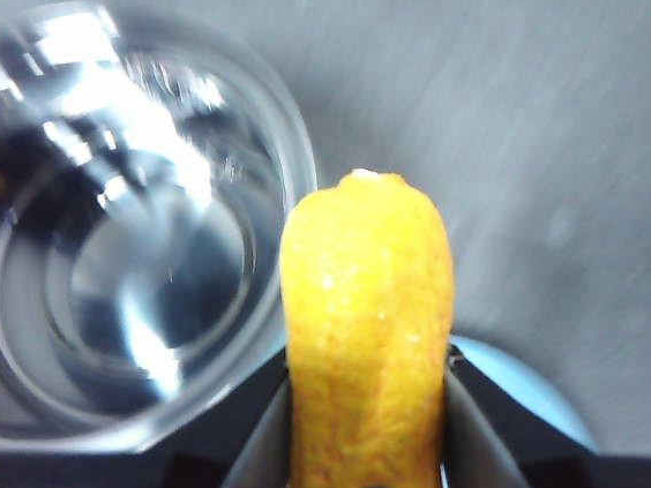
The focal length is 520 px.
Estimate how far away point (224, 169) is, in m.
0.33
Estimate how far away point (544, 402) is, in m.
0.32
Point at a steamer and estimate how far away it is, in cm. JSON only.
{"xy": [118, 245], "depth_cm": 34.2}
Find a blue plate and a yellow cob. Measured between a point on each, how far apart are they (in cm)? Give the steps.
Blue plate: pixel (532, 396), depth ≈ 32.0 cm
Yellow cob: pixel (365, 348), depth ≈ 9.6 cm
Difference in the image plane ≈ 12.3 cm
Depth difference = 32.0 - 9.6 = 22.4 cm
Total distance = √(difference in the image plane² + depth difference²) = √(12.3² + 22.4²) = 25.6 cm
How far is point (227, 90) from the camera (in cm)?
27.7
